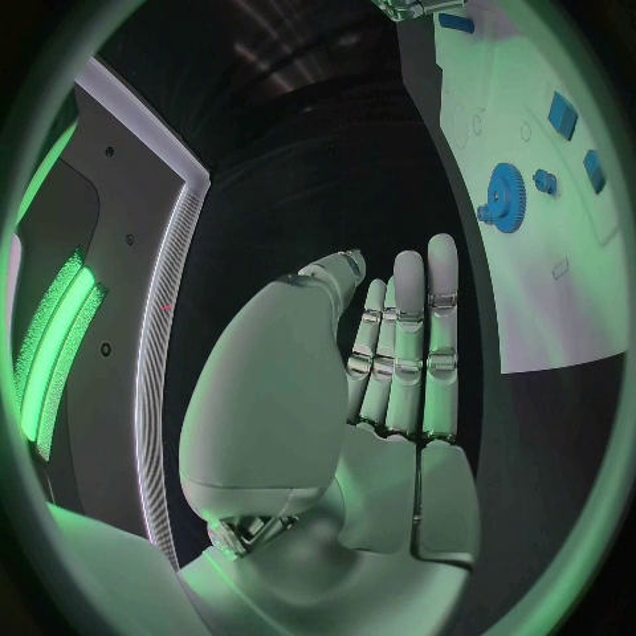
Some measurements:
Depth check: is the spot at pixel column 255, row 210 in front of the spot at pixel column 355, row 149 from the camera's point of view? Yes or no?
No
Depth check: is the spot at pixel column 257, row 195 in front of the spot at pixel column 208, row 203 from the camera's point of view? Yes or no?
Yes
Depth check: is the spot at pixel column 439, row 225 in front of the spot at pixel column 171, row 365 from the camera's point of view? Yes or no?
Yes
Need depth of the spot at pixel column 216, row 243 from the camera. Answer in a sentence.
The distance from the camera to the spot at pixel column 216, row 243 is 1063 mm.
